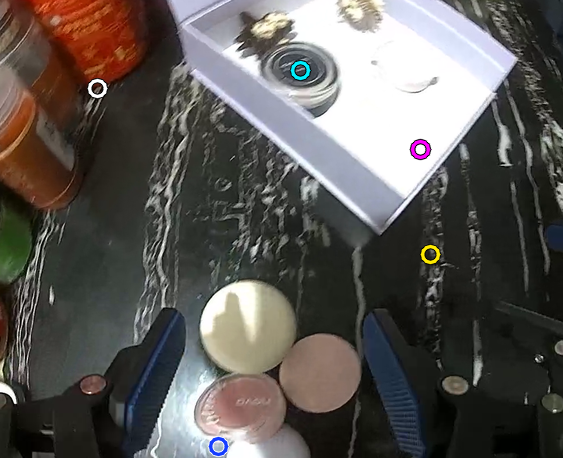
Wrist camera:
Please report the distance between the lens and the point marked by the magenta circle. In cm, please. 28.8
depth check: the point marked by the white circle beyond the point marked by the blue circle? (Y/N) Y
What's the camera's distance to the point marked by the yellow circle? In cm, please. 26.0
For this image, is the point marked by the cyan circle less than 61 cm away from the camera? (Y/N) Y
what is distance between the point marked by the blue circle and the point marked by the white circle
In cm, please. 33.4
